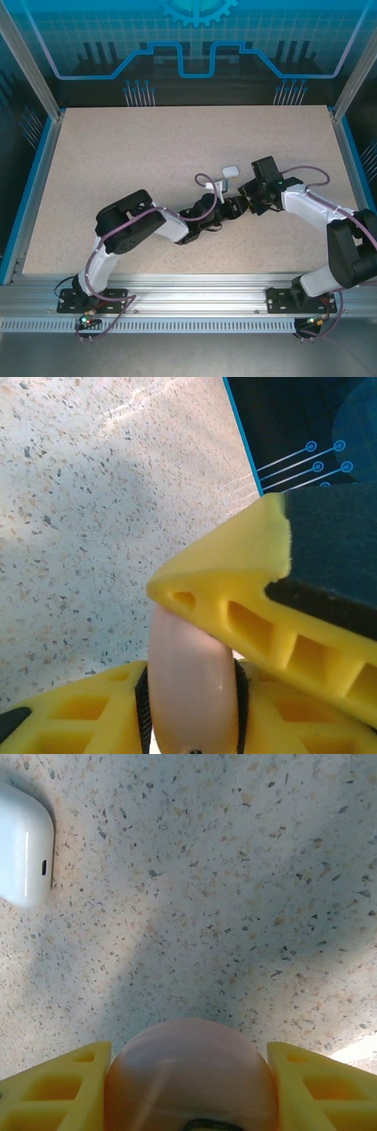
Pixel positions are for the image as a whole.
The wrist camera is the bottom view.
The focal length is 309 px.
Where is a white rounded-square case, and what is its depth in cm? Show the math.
Pixel: (14, 842)
Endpoints: (9, 785), (19, 905)
Size in the image = √((19 − 9)² + (905 − 785)²) = 120 px
Actual size ≈ 5.8 cm
Depth = focal length × actual size / size in the image = 309 × 5.8 / 120 = 14.9 cm
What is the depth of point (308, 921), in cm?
11.2
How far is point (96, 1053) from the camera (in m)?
0.083
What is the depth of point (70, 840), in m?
0.153
